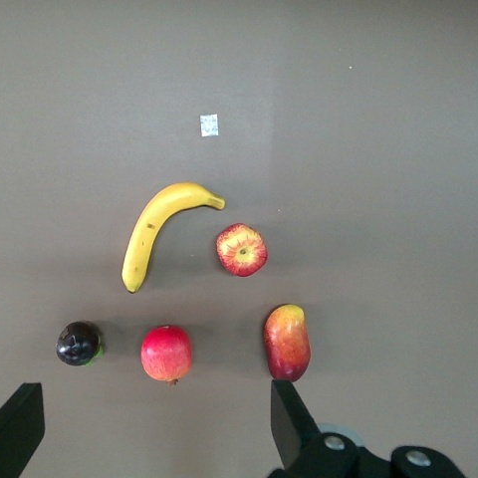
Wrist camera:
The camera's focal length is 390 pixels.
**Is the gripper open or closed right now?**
It's open.

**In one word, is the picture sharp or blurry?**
Sharp

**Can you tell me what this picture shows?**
Several pieces of fruit, including a banana, and a small dark round item lie spread out on a plain grey surface, with black gripper fingers at the bottom edge.

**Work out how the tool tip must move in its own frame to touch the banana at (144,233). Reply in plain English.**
For the tool tip to get to the banana at (144,233), move it 0.045 metres left, 0.043 metres up and 0.380 metres forward.

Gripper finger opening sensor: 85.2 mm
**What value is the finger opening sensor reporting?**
85.2 mm

